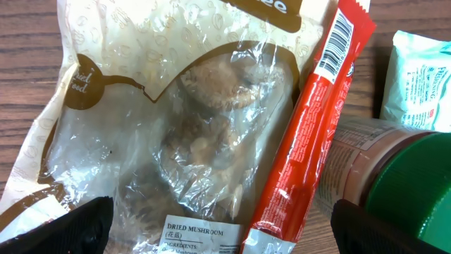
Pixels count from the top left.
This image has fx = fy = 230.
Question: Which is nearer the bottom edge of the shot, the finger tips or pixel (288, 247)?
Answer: pixel (288, 247)

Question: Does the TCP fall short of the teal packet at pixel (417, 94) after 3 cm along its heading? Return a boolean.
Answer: true

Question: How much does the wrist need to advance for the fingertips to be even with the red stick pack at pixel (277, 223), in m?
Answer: 0.013 m

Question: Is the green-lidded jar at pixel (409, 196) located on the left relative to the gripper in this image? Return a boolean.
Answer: false

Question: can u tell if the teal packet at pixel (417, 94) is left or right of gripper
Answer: right

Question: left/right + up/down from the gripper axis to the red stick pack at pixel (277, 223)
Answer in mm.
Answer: right 28 mm and down 22 mm

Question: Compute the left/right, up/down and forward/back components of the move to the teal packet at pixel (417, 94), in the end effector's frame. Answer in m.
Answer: right 0.118 m, up 0.031 m and forward 0.063 m

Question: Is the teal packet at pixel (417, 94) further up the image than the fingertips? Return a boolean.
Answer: true

